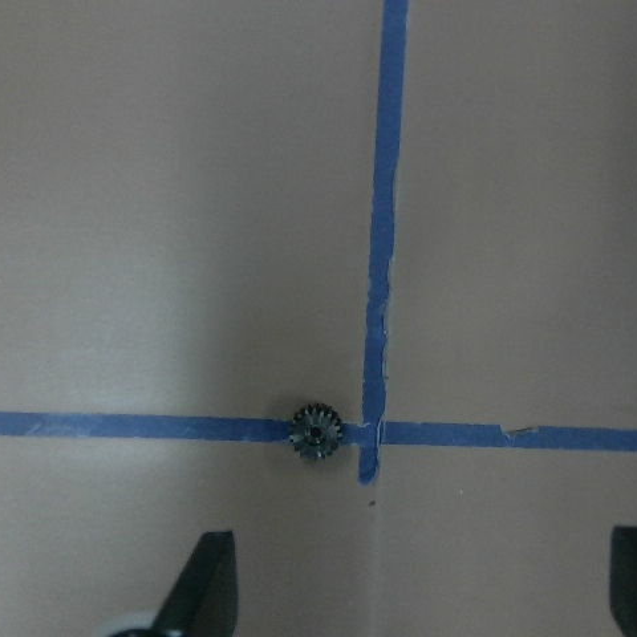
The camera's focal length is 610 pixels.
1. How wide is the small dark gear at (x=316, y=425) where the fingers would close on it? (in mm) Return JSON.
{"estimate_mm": 21}
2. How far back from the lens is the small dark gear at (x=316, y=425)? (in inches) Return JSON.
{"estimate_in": 9.9}
